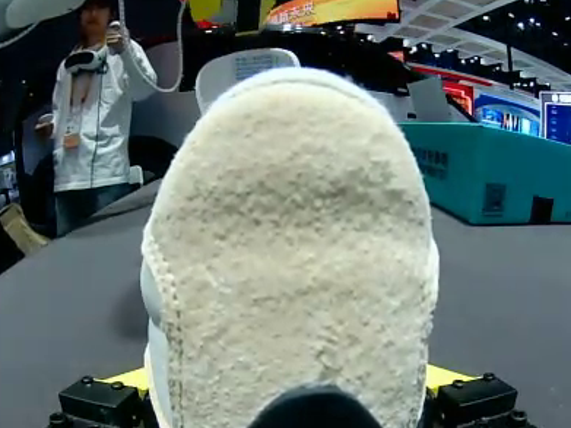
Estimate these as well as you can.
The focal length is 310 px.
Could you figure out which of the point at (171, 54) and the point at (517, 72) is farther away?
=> point at (517, 72)
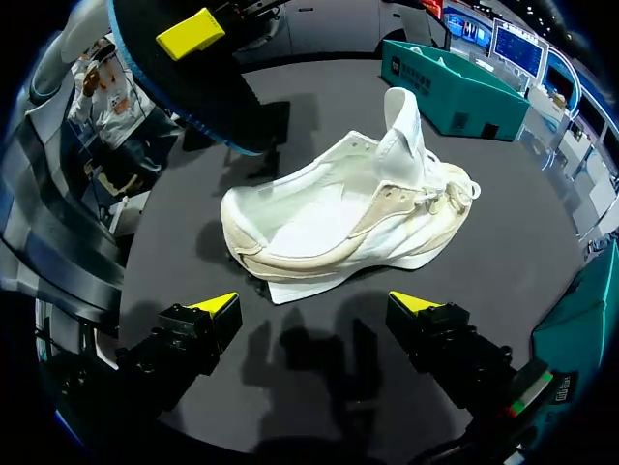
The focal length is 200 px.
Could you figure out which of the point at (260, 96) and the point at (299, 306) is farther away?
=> point at (260, 96)
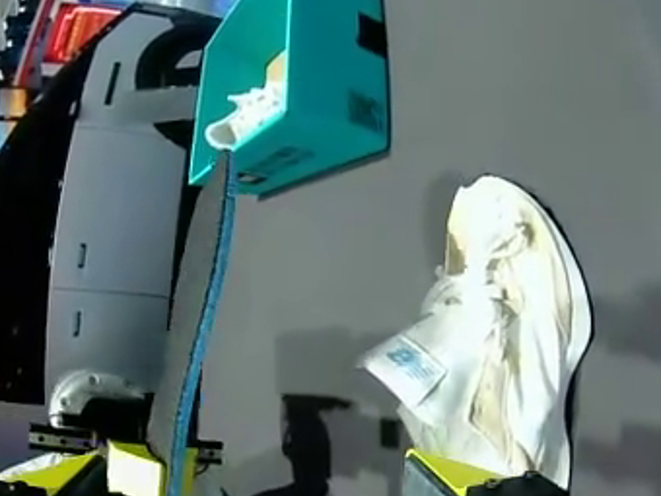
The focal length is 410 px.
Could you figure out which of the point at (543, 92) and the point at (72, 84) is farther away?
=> point at (72, 84)
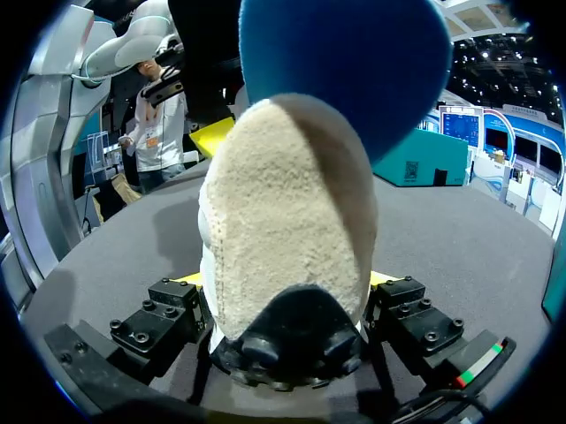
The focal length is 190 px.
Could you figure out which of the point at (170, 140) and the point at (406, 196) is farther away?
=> point at (170, 140)
